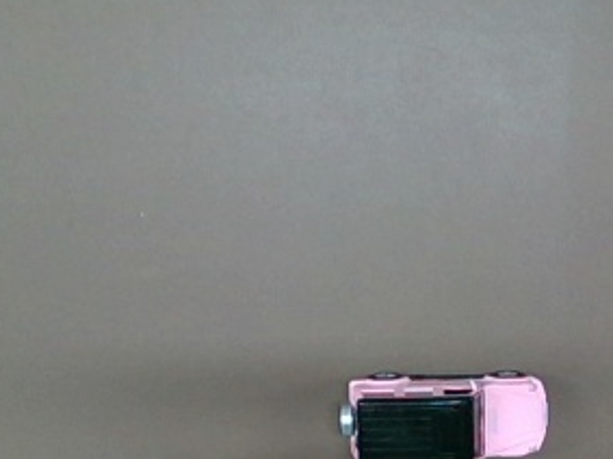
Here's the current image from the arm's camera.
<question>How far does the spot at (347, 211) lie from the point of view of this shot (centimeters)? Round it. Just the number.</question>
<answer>54</answer>
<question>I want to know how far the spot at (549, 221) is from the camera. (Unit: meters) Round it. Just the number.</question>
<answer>0.53</answer>
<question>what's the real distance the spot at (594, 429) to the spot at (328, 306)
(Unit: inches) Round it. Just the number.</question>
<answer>8</answer>
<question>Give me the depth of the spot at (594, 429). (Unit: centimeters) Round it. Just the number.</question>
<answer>53</answer>
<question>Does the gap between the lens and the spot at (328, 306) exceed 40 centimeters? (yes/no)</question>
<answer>Yes</answer>
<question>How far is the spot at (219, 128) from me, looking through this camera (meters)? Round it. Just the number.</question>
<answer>0.55</answer>
